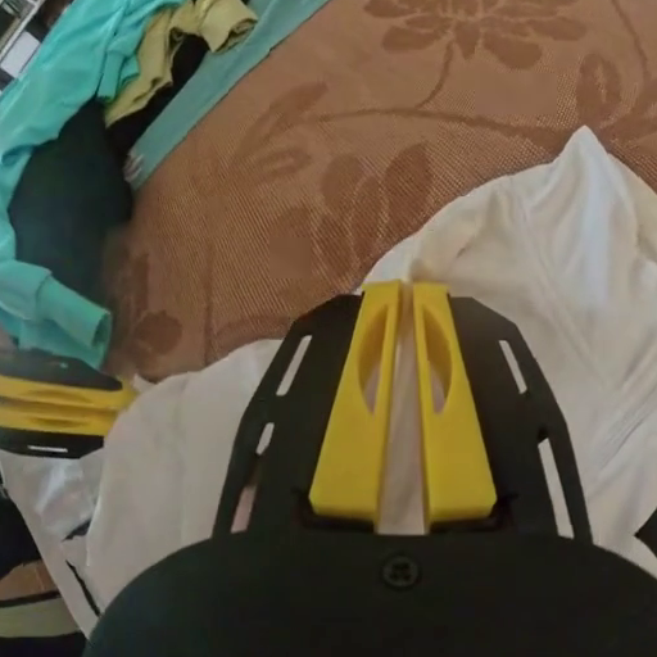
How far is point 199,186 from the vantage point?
12.75 inches

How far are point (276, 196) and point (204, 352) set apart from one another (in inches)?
5.32

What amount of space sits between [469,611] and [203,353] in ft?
0.89

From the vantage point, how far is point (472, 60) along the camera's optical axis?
221mm

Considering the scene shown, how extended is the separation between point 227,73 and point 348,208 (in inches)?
10.43

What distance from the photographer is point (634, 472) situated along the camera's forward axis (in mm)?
135

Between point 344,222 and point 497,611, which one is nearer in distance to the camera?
point 497,611

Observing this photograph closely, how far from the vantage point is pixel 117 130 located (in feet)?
1.32

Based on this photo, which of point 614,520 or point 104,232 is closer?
point 614,520

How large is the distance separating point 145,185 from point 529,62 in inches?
15.76

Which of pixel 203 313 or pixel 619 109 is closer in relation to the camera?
pixel 619 109

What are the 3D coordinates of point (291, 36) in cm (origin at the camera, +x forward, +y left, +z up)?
(32.0, 5.5, 31.7)

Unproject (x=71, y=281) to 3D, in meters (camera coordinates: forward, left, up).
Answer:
(0.347, 0.285, 0.044)

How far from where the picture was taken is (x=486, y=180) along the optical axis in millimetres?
203

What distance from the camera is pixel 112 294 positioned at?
35.9cm

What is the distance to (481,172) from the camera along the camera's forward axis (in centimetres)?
20.5

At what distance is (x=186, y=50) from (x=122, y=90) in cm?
10.4

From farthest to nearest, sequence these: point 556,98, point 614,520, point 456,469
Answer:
point 556,98
point 614,520
point 456,469

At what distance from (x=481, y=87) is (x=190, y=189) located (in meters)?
0.28

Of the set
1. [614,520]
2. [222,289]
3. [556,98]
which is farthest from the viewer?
[222,289]

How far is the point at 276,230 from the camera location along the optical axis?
27.1cm

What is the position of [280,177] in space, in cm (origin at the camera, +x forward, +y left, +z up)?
(28.1, 4.3, 12.2)

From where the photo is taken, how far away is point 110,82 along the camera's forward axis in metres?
0.38
